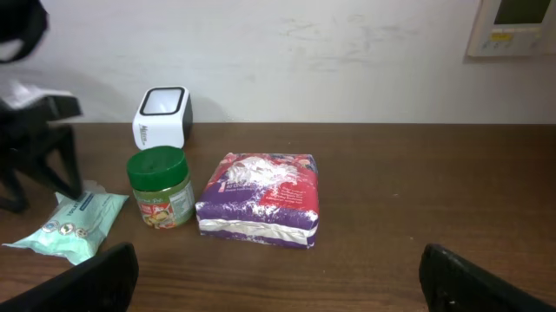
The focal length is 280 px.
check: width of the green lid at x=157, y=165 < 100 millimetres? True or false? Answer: True.
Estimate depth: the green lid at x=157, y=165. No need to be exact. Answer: About 311 millimetres.
